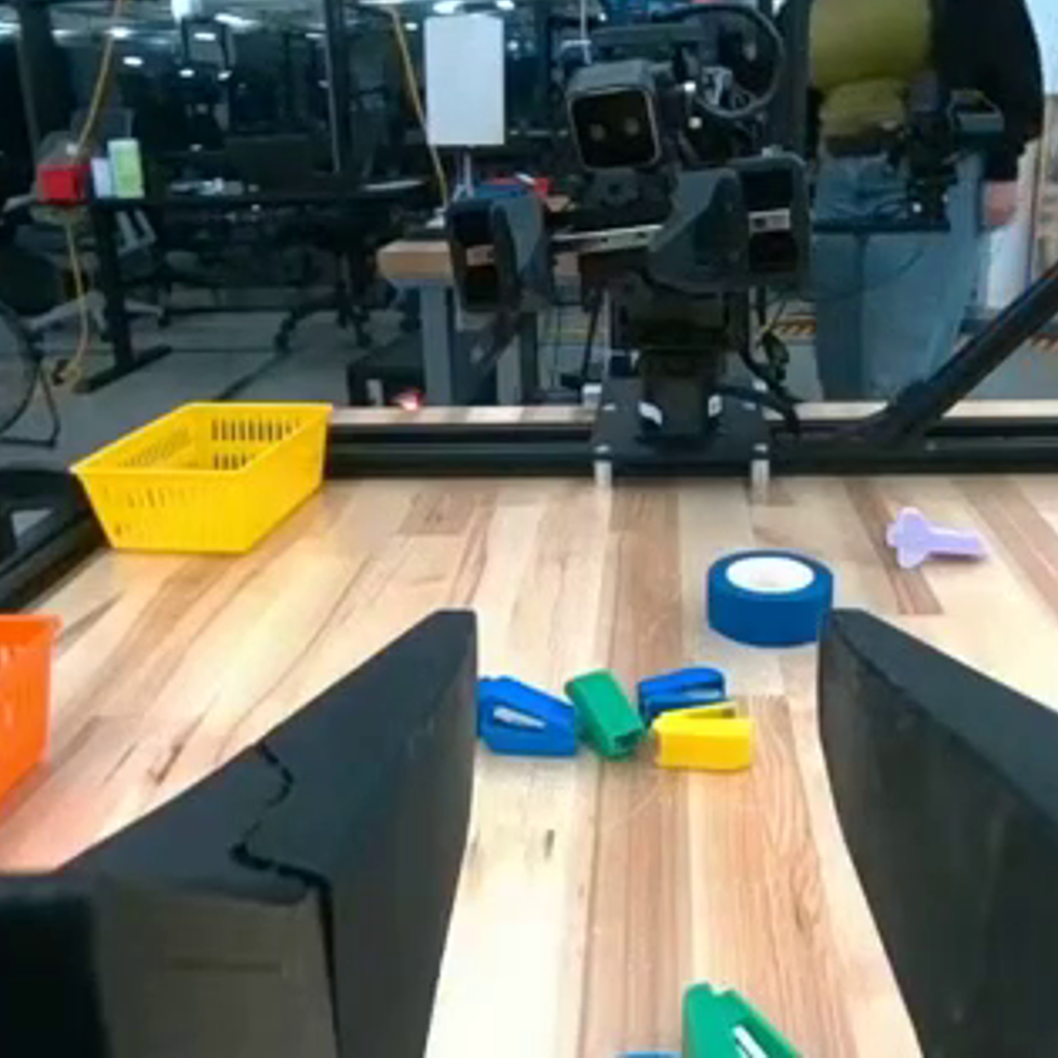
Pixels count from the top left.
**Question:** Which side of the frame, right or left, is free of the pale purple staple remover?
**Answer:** left

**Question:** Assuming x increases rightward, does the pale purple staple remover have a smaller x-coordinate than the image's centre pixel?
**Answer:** no

